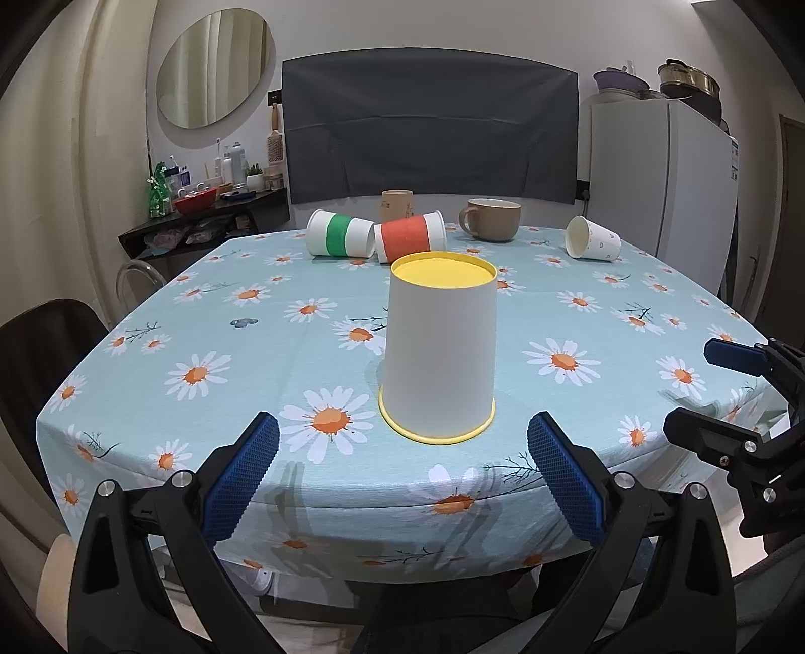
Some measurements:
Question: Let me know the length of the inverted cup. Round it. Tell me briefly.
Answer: 11cm, roughly.

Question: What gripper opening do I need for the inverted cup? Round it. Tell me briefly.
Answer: Maybe 6cm.

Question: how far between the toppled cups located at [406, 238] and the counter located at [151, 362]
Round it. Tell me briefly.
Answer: Somewhere around 33cm.

